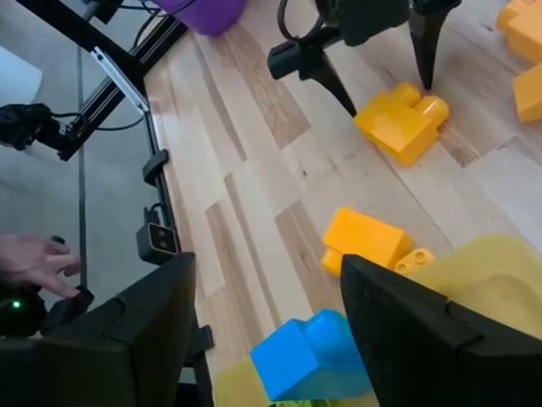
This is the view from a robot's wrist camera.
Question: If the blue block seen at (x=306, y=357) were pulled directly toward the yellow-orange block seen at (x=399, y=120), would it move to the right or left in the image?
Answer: right

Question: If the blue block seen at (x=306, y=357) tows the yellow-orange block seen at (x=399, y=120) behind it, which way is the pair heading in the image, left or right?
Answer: left

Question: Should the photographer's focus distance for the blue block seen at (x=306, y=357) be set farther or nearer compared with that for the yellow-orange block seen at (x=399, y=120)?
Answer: nearer

